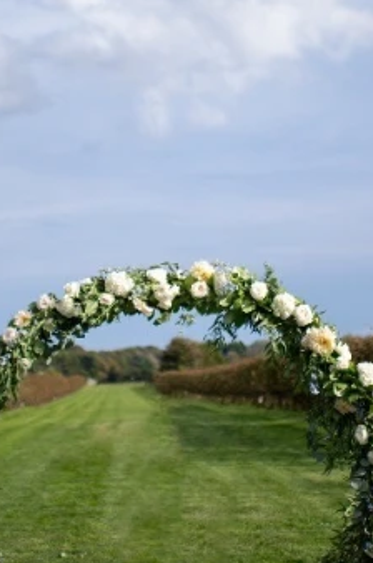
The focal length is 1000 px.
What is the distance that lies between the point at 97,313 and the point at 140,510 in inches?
388

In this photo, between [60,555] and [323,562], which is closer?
[323,562]

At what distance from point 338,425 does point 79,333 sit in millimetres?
2727

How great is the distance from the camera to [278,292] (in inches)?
397

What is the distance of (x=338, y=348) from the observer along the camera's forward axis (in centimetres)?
993

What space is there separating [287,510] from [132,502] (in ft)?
10.8

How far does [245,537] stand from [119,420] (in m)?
32.5

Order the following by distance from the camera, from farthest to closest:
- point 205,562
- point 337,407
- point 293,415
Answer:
point 293,415 → point 205,562 → point 337,407

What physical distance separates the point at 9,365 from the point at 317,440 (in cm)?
312

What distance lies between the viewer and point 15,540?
54.4ft

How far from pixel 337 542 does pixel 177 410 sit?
4764 cm

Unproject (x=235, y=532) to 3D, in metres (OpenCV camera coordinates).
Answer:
(0.76, 3.94, 16.53)

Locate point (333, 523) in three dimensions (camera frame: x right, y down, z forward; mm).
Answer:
(2398, 3948, 17234)

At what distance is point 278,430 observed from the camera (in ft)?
129

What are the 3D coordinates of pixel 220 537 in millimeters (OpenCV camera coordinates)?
(505, 3922, 16123)

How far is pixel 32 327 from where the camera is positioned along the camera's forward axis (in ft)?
33.1

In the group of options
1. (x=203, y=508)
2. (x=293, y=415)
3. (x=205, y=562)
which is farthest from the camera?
(x=293, y=415)

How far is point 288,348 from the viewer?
1009 centimetres

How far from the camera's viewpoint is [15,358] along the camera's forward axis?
1002 centimetres

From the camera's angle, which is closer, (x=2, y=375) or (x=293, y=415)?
(x=2, y=375)

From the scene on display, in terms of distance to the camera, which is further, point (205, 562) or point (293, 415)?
point (293, 415)

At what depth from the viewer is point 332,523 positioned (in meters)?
17.3

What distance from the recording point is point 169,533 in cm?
1660
